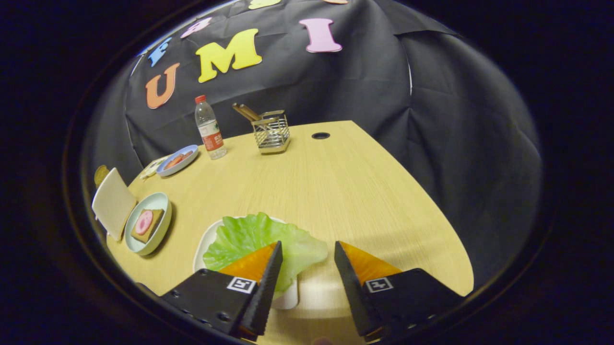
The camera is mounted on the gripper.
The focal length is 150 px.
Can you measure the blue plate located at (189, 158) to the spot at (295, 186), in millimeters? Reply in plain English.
In the real scene, the blue plate located at (189, 158) and the spot at (295, 186) are separated by 427 mm, point to point.

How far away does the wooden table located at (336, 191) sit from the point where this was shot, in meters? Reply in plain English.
The estimated depth of the wooden table located at (336, 191) from the camera is 0.248 m.

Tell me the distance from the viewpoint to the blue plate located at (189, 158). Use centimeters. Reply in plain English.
The blue plate located at (189, 158) is at a depth of 40.6 cm.

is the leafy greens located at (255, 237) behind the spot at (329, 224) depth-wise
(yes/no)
No

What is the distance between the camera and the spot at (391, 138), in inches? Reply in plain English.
The camera is separated from the spot at (391, 138) by 29.4 in.

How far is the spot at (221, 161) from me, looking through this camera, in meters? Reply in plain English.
From where the picture was taken, the spot at (221, 161) is about 0.408 m away.

